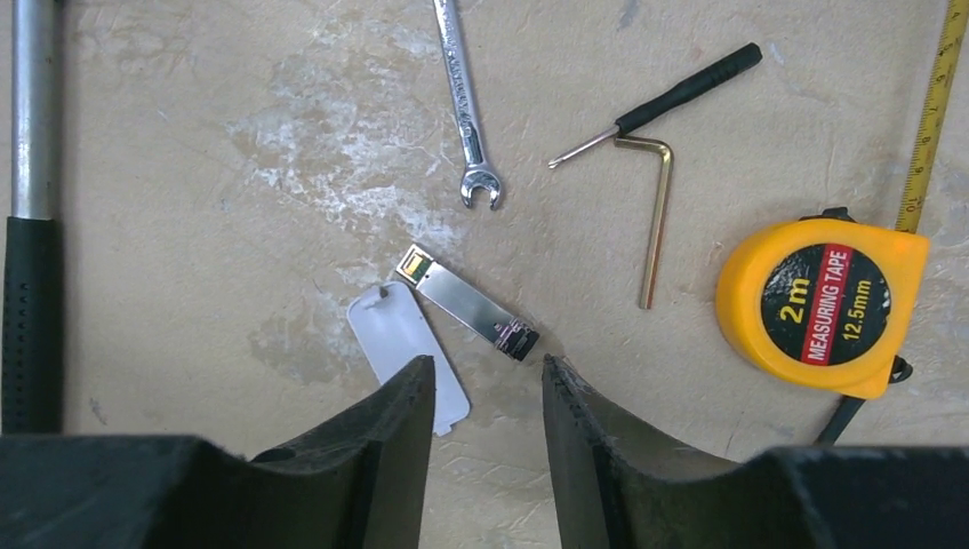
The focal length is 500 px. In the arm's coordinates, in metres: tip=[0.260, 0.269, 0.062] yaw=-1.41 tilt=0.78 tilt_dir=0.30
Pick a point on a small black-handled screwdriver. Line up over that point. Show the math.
Small black-handled screwdriver: pixel (669, 97)
Going straight down, the gripper lands at: (500, 349)
Gap right in the picture ≈ 0.059 m
Gap up in the picture ≈ 0.089 m
Picture right, in the arm's axes = (cos(yaw), sin(yaw)) = (cos(-1.41), sin(-1.41)) = (0.160, -0.987)
Picture up, in the arm's axes = (-sin(yaw), cos(yaw)) = (0.987, 0.160)
Move = gap right × picture right + gap up × picture up = 0.059 × (0.160, -0.987) + 0.089 × (0.987, 0.160) = (0.097, -0.044) m
New position = tip + move = (0.260, 0.269) + (0.097, -0.044) = (0.357, 0.225) m
Length of the move = √(0.097² + (-0.044)²) = 0.107 m
Lined up already (within 0.02 m)? 0.107 ≥ 0.02, so no
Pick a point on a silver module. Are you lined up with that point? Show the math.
Silver module: pixel (469, 303)
Going straight down, the gripper lands at: (500, 349)
Gap right in the picture ≈ -0.011 m
Gap up in the picture ≈ 0.017 m
Picture right, in the arm's axes = (cos(yaw), sin(yaw)) = (cos(-1.41), sin(-1.41)) = (0.160, -0.987)
Picture up, in the arm's axes = (-sin(yaw), cos(yaw)) = (0.987, 0.160)
Move = gap right × picture right + gap up × picture up = -0.011 × (0.160, -0.987) + 0.017 × (0.987, 0.160) = (0.015, 0.014) m
New position = tip + move = (0.260, 0.269) + (0.015, 0.014) = (0.275, 0.283) m
Length of the move = √(0.015² + 0.014²) = 0.021 m
Lined up (within 0.02 m)? 0.021 ≥ 0.02, so no
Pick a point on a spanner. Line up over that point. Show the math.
Spanner: pixel (466, 103)
Going straight down, the gripper lands at: (500, 349)
Gap right in the picture ≈ -0.013 m
Gap up in the picture ≈ 0.090 m
Picture right, in the arm's axes = (cos(yaw), sin(yaw)) = (cos(-1.41), sin(-1.41)) = (0.160, -0.987)
Picture up, in the arm's axes = (-sin(yaw), cos(yaw)) = (0.987, 0.160)
Move = gap right × picture right + gap up × picture up = -0.013 × (0.160, -0.987) + 0.090 × (0.987, 0.160) = (0.087, 0.027) m
New position = tip + move = (0.260, 0.269) + (0.087, 0.027) = (0.347, 0.296) m
Length of the move = √(0.087² + 0.027²) = 0.091 m
Lined up already (within 0.02 m)? 0.091 ≥ 0.02, so no
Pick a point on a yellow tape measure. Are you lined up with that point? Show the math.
Yellow tape measure: pixel (817, 303)
Going straight down, the gripper lands at: (500, 349)
Gap right in the picture ≈ 0.104 m
Gap up in the picture ≈ 0.019 m
Picture right, in the arm's axes = (cos(yaw), sin(yaw)) = (cos(-1.41), sin(-1.41)) = (0.160, -0.987)
Picture up, in the arm's axes = (-sin(yaw), cos(yaw)) = (0.987, 0.160)
Move = gap right × picture right + gap up × picture up = 0.104 × (0.160, -0.987) + 0.019 × (0.987, 0.160) = (0.035, -0.100) m
New position = tip + move = (0.260, 0.269) + (0.035, -0.100) = (0.295, 0.169) m
Length of the move = √(0.035² + (-0.100)²) = 0.106 m
Lined up (within 0.02 m)? 0.106 ≥ 0.02, so no
